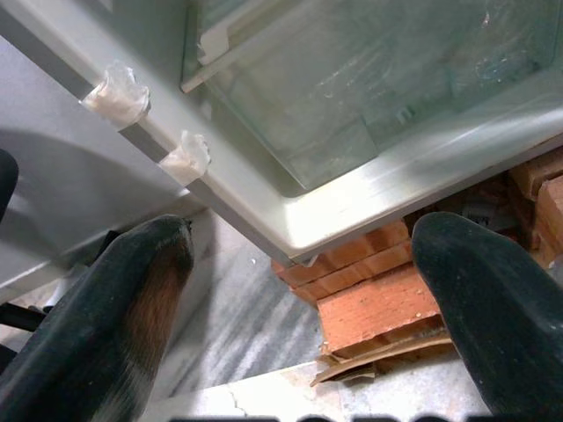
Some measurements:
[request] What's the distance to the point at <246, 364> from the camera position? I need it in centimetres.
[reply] about 69.7 cm
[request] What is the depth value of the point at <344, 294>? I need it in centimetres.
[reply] about 59.6 cm
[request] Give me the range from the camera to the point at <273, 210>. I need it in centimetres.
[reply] about 44.6 cm
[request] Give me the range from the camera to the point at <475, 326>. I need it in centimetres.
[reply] about 7.3 cm
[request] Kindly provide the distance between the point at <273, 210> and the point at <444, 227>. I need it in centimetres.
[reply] about 36.5 cm
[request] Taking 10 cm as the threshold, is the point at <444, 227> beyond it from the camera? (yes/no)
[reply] no
